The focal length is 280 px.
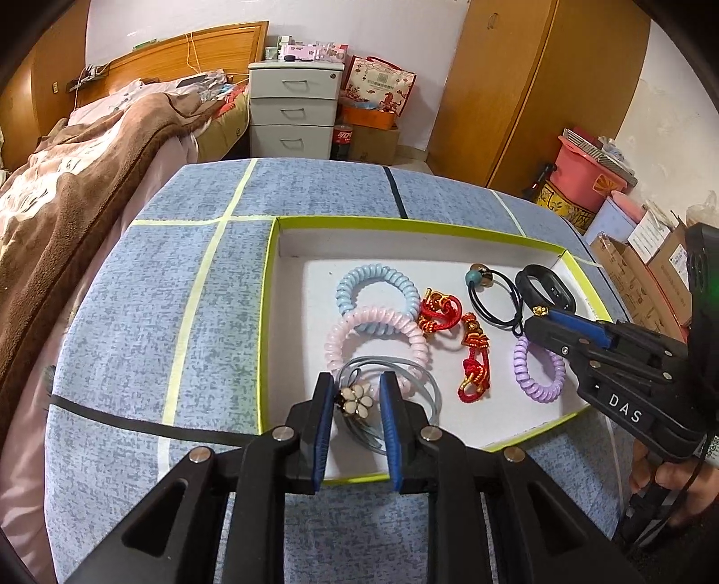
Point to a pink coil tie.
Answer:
(375, 337)

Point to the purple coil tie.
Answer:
[537,369]

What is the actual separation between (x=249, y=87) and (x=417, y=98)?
38.73 inches

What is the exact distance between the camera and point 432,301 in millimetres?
166

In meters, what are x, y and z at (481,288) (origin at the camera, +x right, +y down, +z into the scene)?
(0.099, -0.017, 0.201)

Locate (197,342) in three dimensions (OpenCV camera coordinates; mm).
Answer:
(-89, 18, 138)

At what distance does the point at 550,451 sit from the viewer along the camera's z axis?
128 mm

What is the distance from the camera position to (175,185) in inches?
8.94

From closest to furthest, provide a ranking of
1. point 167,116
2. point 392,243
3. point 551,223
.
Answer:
point 392,243 < point 551,223 < point 167,116

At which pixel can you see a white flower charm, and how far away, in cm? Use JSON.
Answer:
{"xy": [356, 401], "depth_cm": 11.8}

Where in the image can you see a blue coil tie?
(375, 288)

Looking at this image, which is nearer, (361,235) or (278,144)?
(361,235)

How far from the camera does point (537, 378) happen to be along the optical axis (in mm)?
159

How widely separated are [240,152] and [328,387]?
127.6 centimetres

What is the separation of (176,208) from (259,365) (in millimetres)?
200

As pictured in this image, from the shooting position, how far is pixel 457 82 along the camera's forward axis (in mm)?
1016

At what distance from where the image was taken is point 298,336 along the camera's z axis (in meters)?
0.152

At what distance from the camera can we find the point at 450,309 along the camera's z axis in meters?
0.160

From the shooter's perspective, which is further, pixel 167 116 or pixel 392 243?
pixel 167 116

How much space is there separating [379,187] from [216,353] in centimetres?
22.4

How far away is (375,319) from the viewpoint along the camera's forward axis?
15.1 centimetres
